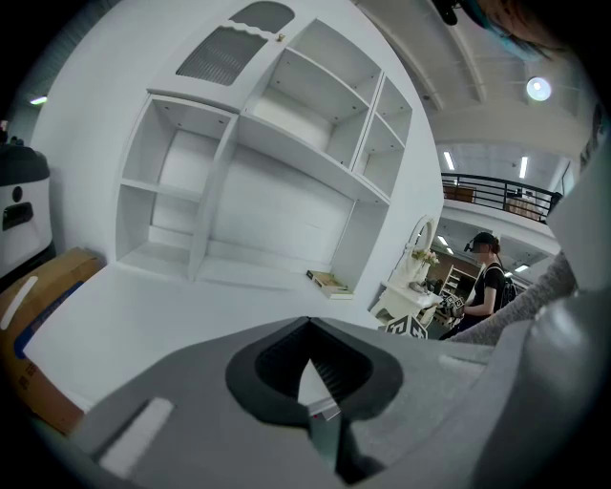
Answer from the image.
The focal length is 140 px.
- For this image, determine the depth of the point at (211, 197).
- The point at (211, 197) sits about 369 millimetres away.
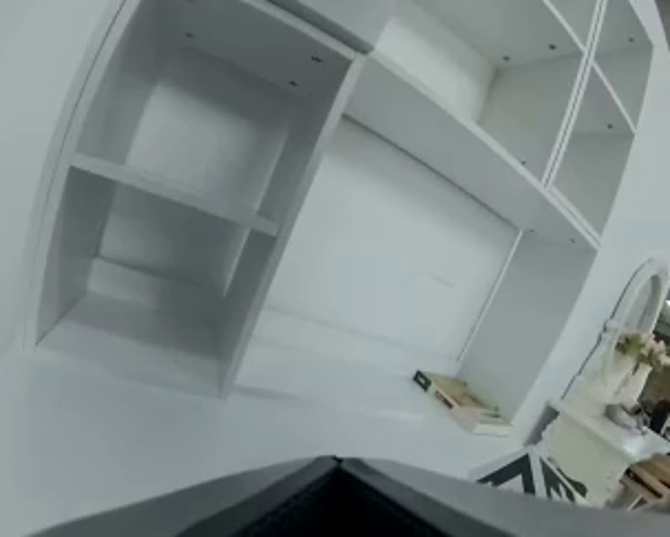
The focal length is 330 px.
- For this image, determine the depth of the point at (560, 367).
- The point at (560, 367) sits about 1229 millimetres away.
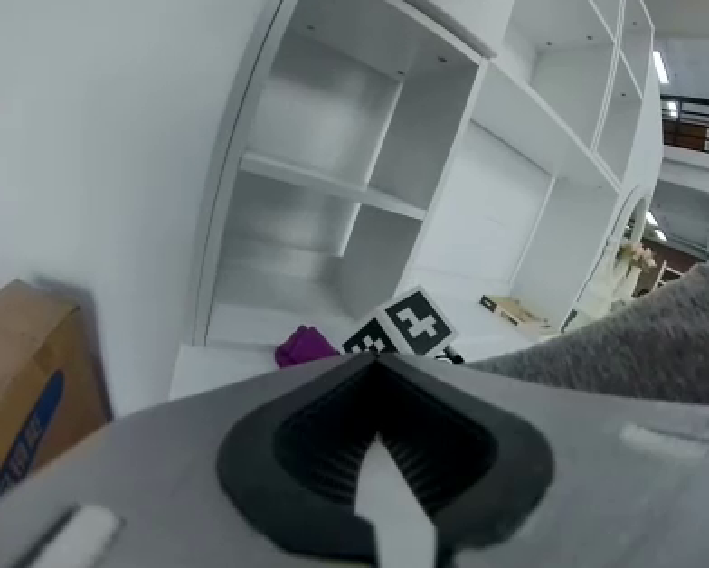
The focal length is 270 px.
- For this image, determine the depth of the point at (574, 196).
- The point at (574, 196) sits about 716 millimetres away.
